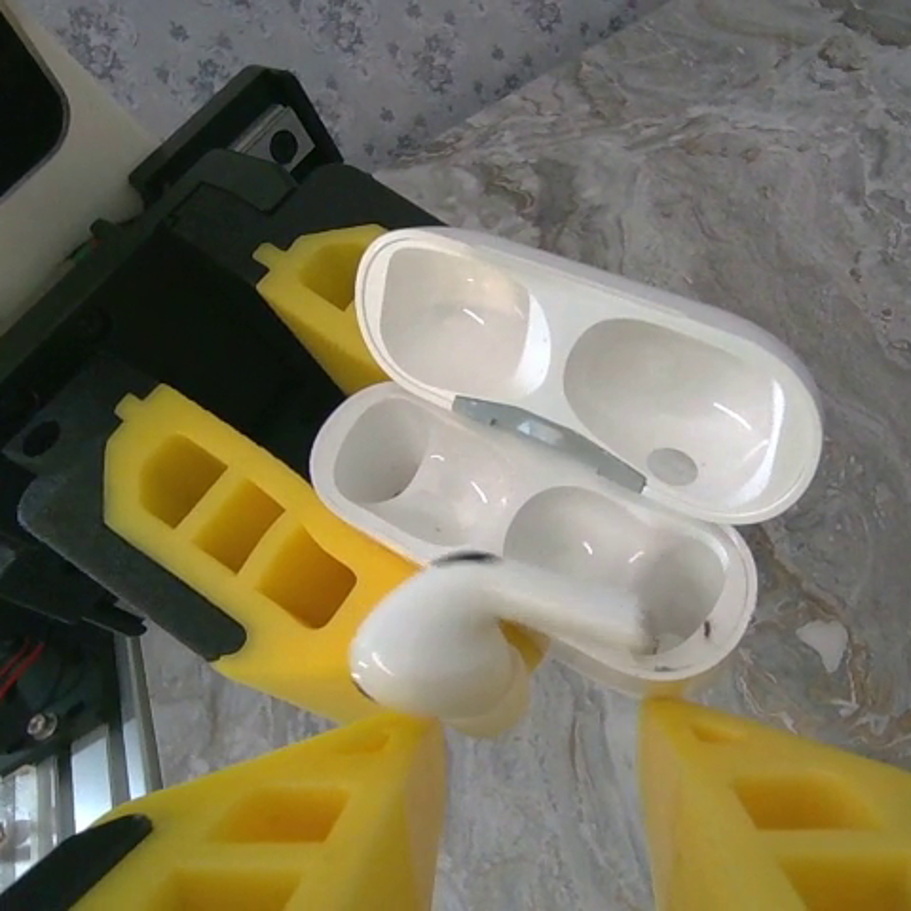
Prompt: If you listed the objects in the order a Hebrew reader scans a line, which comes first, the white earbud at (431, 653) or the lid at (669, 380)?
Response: The lid

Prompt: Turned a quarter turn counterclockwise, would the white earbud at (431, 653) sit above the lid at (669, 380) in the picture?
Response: No

